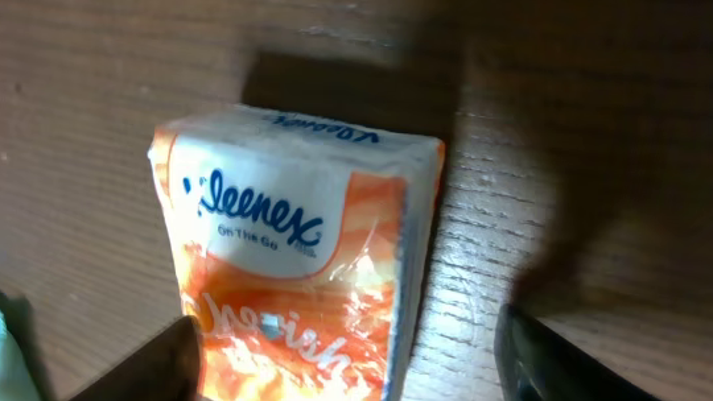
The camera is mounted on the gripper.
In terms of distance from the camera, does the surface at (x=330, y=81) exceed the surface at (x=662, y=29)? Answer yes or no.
yes

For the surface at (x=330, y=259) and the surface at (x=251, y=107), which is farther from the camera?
the surface at (x=251, y=107)

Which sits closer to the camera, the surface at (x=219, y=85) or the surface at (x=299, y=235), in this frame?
the surface at (x=299, y=235)

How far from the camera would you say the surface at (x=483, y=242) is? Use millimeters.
approx. 97 millimeters

